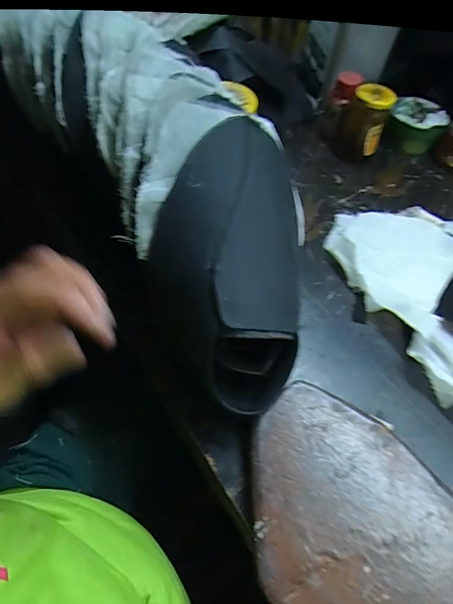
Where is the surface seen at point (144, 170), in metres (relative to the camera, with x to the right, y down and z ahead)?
(-0.078, -0.124, 0.341)

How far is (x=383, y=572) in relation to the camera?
280 millimetres

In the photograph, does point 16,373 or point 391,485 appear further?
point 391,485

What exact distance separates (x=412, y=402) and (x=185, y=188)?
31.6 cm

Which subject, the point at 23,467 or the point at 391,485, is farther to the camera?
the point at 23,467

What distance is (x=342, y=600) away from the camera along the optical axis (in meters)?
0.269

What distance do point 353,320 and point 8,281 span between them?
0.358 metres

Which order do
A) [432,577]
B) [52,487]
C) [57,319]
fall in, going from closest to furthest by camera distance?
[57,319] < [432,577] < [52,487]

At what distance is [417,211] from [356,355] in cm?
24.0

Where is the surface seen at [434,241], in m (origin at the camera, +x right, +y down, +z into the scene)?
(0.279, -0.081, 0.483)

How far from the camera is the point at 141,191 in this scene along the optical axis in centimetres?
32.0

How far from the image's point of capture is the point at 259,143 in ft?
1.081

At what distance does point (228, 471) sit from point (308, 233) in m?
0.320

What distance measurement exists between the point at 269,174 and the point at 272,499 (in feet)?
0.939

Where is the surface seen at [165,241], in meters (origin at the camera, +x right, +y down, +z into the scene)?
(-0.053, -0.052, 0.311)

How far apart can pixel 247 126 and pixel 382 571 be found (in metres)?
0.387

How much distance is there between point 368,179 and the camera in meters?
0.566

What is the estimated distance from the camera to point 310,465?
0.321 m

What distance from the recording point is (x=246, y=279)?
12.22 inches

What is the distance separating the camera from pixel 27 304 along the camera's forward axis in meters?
0.205

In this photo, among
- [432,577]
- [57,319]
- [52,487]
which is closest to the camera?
[57,319]

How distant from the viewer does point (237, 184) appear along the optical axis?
1.016 feet

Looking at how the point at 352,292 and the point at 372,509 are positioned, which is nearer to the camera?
the point at 372,509
